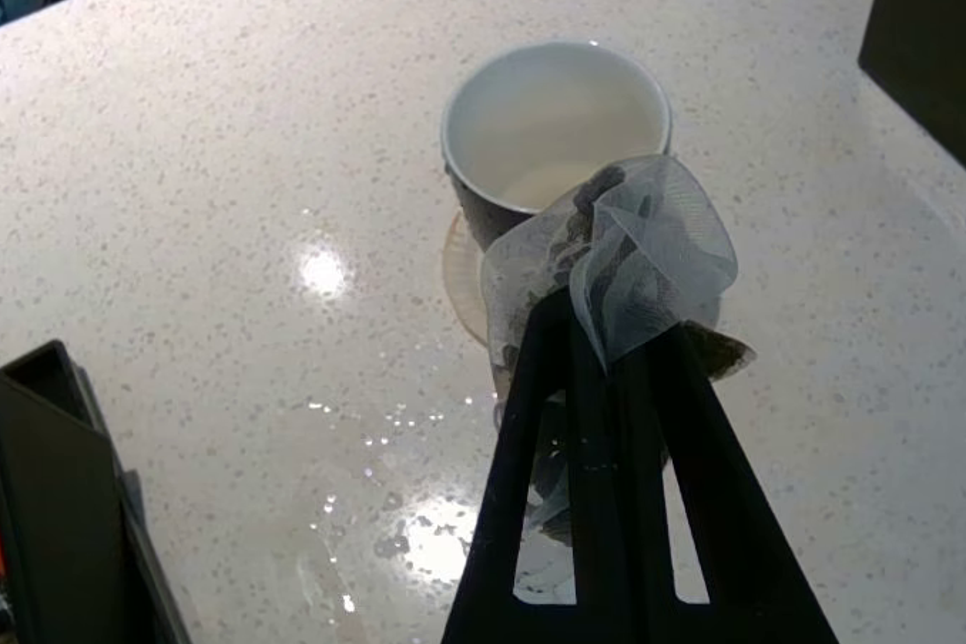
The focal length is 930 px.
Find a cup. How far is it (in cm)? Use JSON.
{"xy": [557, 131], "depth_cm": 38.5}
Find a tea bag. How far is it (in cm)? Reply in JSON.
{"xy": [629, 247], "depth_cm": 13.0}
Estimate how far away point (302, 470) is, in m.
0.41
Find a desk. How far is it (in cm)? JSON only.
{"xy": [178, 195], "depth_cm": 48.9}
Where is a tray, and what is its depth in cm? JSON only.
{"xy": [36, 639], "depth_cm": 30.5}
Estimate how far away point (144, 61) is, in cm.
53.7
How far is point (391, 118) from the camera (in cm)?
50.1
